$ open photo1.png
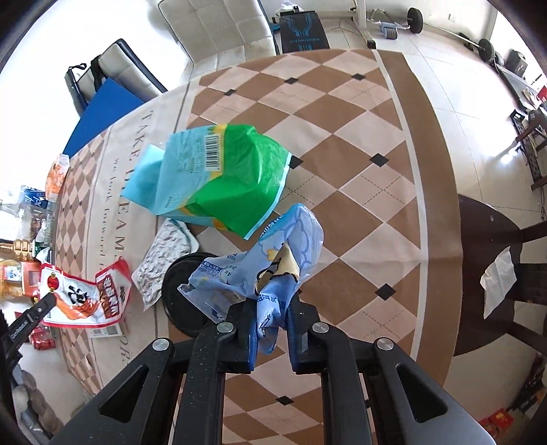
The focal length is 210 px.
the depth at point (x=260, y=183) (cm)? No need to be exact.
About 17 centimetres from the camera.
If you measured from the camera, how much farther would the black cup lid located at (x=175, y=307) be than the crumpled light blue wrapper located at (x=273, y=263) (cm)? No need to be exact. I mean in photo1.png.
That's about 11 centimetres.
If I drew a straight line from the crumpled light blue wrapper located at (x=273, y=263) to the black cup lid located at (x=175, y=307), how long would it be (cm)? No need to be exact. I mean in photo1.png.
I'd say 17 centimetres.
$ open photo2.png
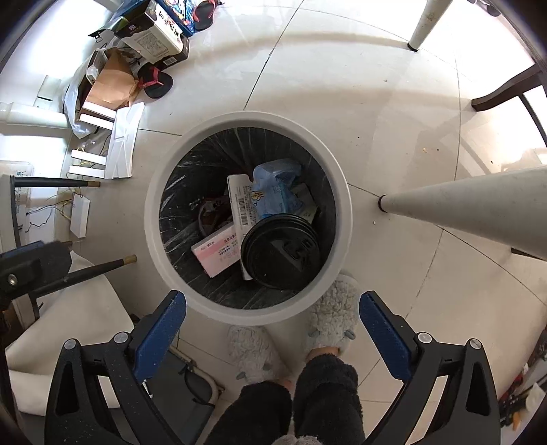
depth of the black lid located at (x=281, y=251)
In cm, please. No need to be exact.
About 22 centimetres from the camera.
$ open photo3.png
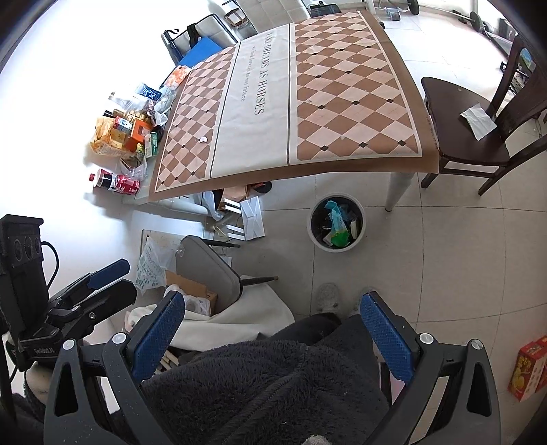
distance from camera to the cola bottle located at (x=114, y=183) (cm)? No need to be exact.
Approximately 71 centimetres.
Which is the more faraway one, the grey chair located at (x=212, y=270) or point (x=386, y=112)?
The grey chair located at (x=212, y=270) sits farther back.
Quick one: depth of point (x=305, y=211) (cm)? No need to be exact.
Roughly 123 centimetres from the viewpoint.
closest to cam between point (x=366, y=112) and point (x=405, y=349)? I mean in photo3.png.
Point (x=405, y=349).
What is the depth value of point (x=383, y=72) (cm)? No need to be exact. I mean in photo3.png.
Its depth is about 39 centimetres.
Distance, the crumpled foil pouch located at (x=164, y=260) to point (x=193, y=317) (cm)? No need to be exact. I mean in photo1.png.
Around 8 centimetres, point to point.
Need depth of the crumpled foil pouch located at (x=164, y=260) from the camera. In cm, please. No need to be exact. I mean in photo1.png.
It's about 24 centimetres away.
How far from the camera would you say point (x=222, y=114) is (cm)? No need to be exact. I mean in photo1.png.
The camera is 26 centimetres from point (x=222, y=114).
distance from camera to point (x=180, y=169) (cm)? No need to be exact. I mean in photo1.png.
Roughly 20 centimetres.
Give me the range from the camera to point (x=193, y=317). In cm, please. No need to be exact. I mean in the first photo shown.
20 centimetres.
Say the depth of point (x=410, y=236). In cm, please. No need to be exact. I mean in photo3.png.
Point (x=410, y=236) sits about 93 centimetres away.
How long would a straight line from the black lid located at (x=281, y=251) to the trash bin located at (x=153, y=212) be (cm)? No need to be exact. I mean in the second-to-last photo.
I'd say 17 centimetres.
